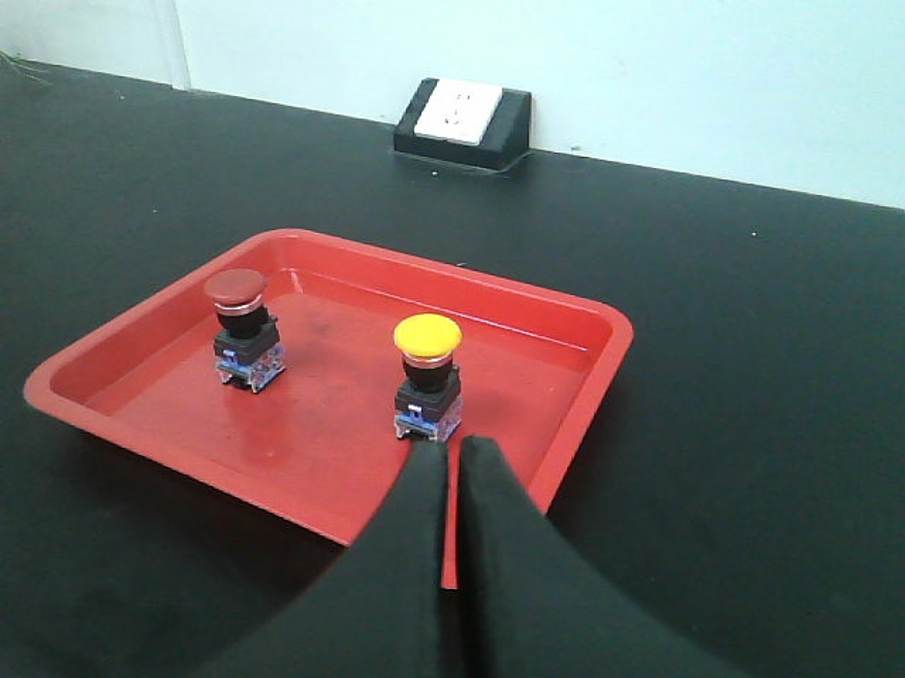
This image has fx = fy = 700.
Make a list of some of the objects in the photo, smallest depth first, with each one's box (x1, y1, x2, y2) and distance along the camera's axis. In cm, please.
- yellow push button: [393, 314, 462, 359], 40.0 cm
- red plastic tray: [25, 230, 632, 586], 42.8 cm
- red push button: [204, 268, 266, 307], 44.3 cm

